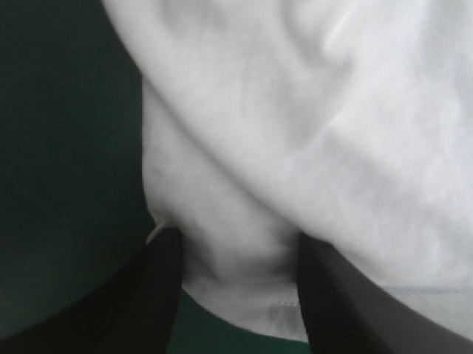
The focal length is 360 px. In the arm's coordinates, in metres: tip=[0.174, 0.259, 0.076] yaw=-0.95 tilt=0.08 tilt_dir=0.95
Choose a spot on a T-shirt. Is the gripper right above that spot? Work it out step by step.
T-shirt: pixel (244, 295)
Spot straight below the gripper: (239, 255)
Offset right in the image ~ 0.002 m
Offset up in the image ~ -0.013 m
Image right, in the arm's axes = (cos(yaw), sin(yaw)) = (cos(-0.95), sin(-0.95)) = (0.582, -0.813)
Image up, in the arm's axes = (-sin(yaw), cos(yaw)) = (0.813, 0.582)
Move = offset right * image right + offset up * image up = 0.002 * (0.582, -0.813) + (-0.013) * (0.813, 0.582) = (-0.009, -0.009) m
New position = tip + move = (0.174, 0.259) + (-0.009, -0.009) = (0.165, 0.250) m
Length of the move = sqrt((-0.009)**2 + (-0.009)**2) = 0.013 m
Lined up (within 0.02 m)? 0.013 < 0.02, so yes
